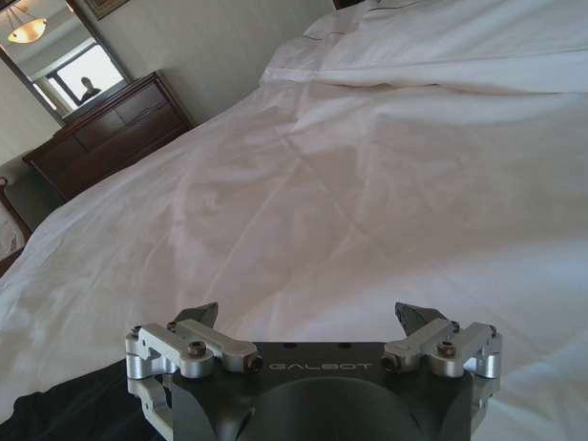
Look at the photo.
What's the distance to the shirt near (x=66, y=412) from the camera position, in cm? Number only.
40
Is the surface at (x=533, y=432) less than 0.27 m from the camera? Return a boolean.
True
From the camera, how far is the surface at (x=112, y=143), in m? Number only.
2.80
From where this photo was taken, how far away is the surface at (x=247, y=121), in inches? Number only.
38
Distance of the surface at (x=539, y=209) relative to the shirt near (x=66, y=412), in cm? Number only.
49
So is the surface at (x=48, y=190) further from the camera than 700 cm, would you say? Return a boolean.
False
